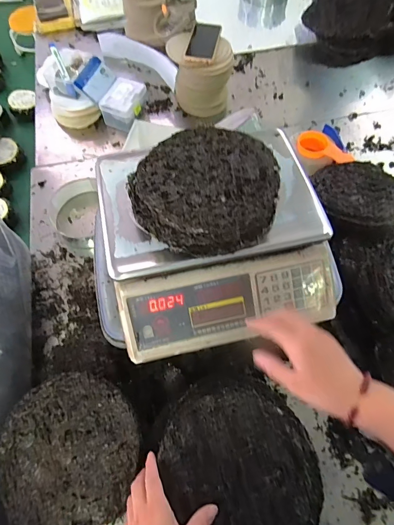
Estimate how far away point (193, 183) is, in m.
0.472
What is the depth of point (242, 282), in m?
0.494
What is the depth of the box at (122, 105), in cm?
97.5
